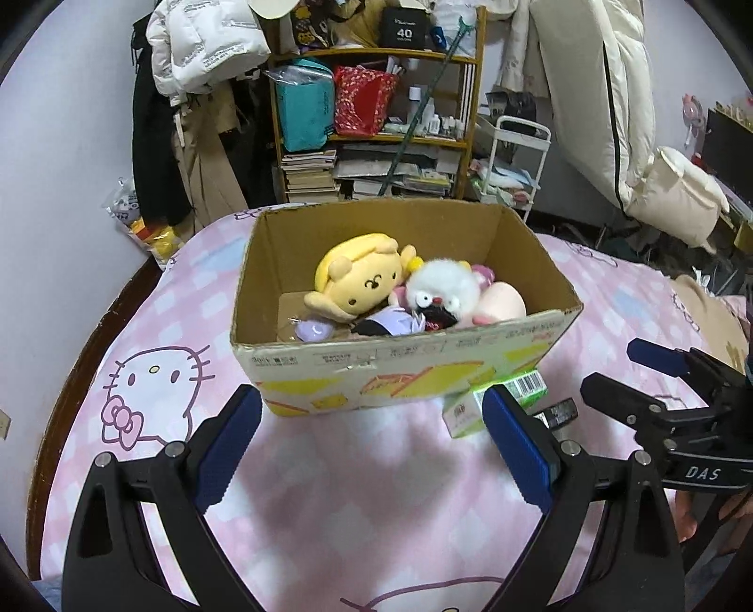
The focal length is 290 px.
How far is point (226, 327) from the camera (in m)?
0.29
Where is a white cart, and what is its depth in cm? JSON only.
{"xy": [542, 141], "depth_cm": 67.4}
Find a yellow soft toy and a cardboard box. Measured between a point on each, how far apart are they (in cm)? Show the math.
Yellow soft toy: at (359, 273), depth ~ 23.9 cm
Cardboard box: at (299, 379), depth ~ 17.4 cm
Offset in the image plane ~ 8.1 cm
Depth offset = 23.9 - 17.4 = 6.5 cm
Total distance = sqrt(offset in the image plane**2 + depth offset**2) = sqrt(8.1**2 + 6.5**2) = 10.4 cm
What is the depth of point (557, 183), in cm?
113.7
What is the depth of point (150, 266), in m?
0.97
